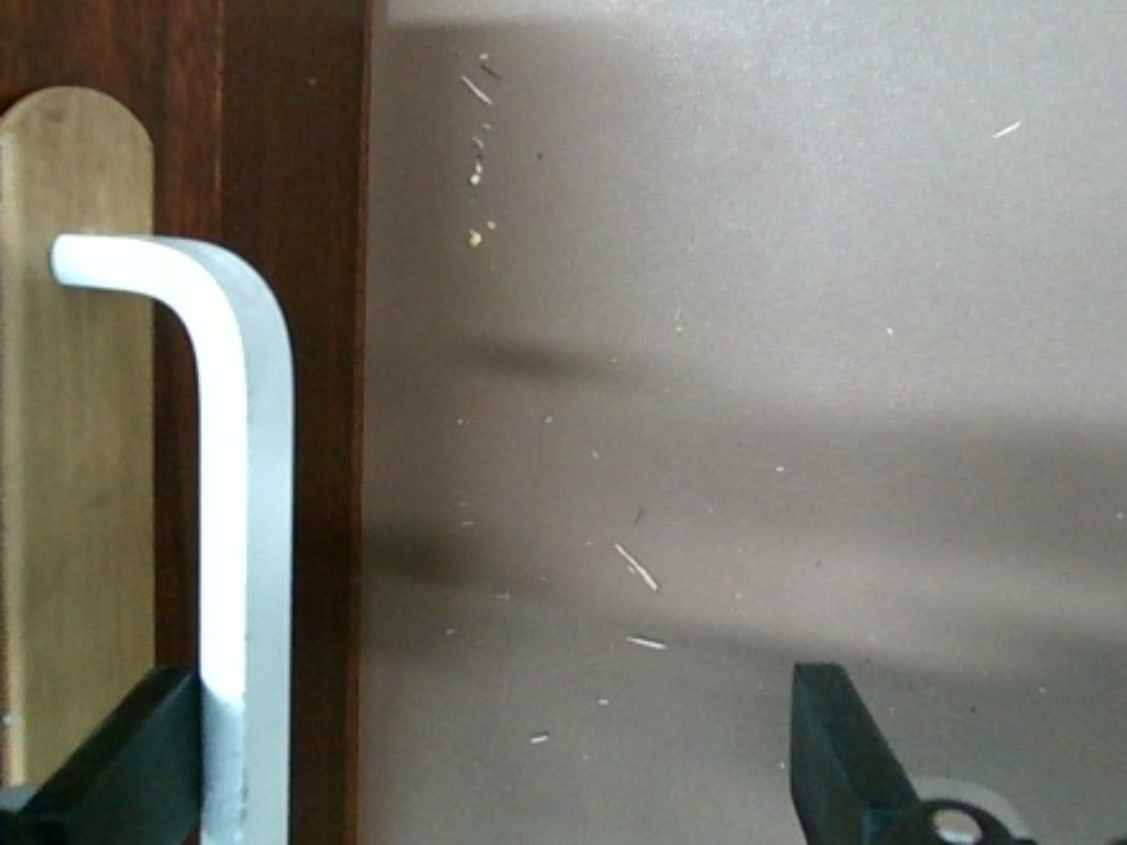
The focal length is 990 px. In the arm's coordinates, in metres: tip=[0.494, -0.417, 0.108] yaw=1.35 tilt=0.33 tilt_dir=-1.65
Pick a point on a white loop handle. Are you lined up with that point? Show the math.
White loop handle: pixel (245, 540)
Where the gripper would land: (670, 489)
Gap right in the image ≈ -0.024 m
Gap up in the image ≈ 0.037 m, after correcting for the viewing angle (in raw pixels, the point is below the landing spot)
Image right, in the arm's axes = (cos(yaw), sin(yaw)) = (cos(1.35), sin(1.35)) = (0.219, 0.976)
Image up, in the arm's axes = (-sin(yaw), cos(yaw)) = (-0.976, 0.219)
Move = gap right × image right + gap up × image up = -0.024 × (0.219, 0.976) + 0.037 × (-0.976, 0.219) = (-0.041, -0.015) m
New position = tip + move = (0.494, -0.417) + (-0.041, -0.015) = (0.453, -0.432) m
Distance to move = √((-0.041)² + (-0.015)²) = 0.044 m
Lined up (within 0.02 m)? 0.044 ≥ 0.02, so no
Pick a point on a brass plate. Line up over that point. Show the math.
Brass plate: pixel (75, 464)
Where the gripper would land: (670, 489)
Gap right in the image ≈ -0.066 m
Gap up in the image ≈ 0.042 m
Image right, in the arm's axes = (cos(yaw), sin(yaw)) = (cos(1.35), sin(1.35)) = (0.219, 0.976)
Image up, in the arm's axes = (-sin(yaw), cos(yaw)) = (-0.976, 0.219)
Move = gap right × image right + gap up × image up = -0.066 × (0.219, 0.976) + 0.042 × (-0.976, 0.219) = (-0.055, -0.055) m
New position = tip + move = (0.494, -0.417) + (-0.055, -0.055) = (0.439, -0.472) m
Distance to move = √((-0.055)² + (-0.055)²) = 0.078 m
Lined up before moving (within 0.02 m)? 0.078 ≥ 0.02, so no
